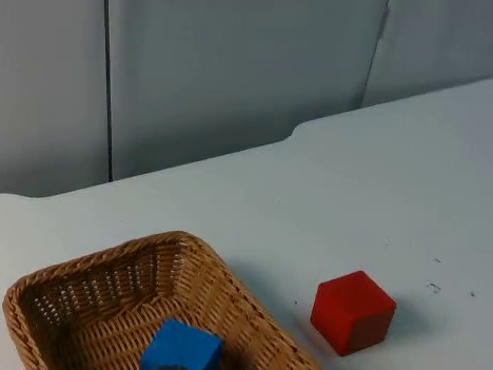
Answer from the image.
Query: Would you say the red cube at pixel x=353, y=311 is wider than 6 centimetres?
Result: Yes
Query: Kindly provide the distance between the red cube at pixel x=353, y=311 and the blue cube at pixel x=190, y=348. Measure in cm.
Result: 15.7 centimetres
Query: Depth estimate for the blue cube at pixel x=190, y=348, please. Measure in cm.
Result: 51.3 centimetres
